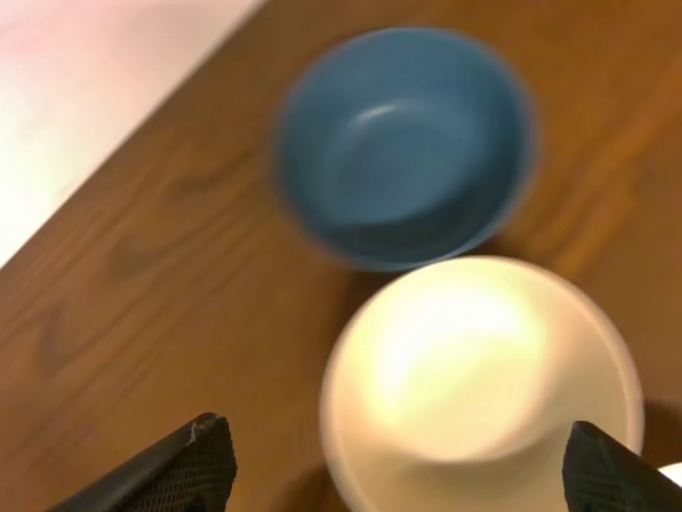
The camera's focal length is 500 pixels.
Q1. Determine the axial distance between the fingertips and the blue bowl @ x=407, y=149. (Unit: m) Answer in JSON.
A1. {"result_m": 0.323}

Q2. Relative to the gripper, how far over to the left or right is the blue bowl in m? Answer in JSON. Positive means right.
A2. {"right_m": 0.010}

